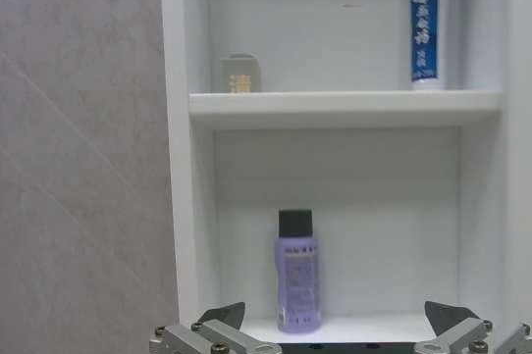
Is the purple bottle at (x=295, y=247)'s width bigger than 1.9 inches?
Nope.
